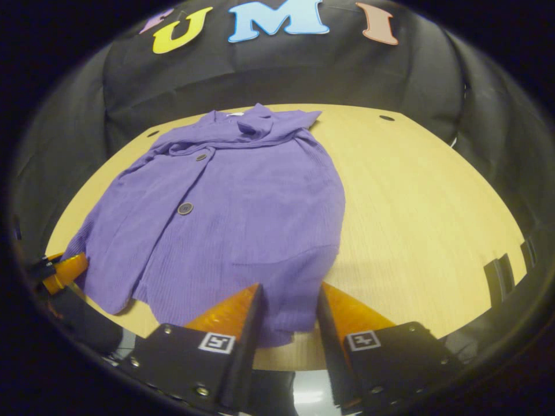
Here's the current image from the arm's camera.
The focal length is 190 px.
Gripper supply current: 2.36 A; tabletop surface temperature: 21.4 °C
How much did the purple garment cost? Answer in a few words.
Can't tell from the photo.
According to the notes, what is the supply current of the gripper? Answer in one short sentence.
The gripper's supply current is 2.36 A.
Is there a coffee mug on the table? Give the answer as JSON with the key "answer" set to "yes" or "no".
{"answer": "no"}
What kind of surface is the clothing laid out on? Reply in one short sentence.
It is lying on a light wood-coloured tabletop.
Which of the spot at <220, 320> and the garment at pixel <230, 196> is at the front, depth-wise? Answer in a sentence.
Of the garment at pixel <230, 196> and the spot at <220, 320>, the one nearer the lens is the spot at <220, 320>.
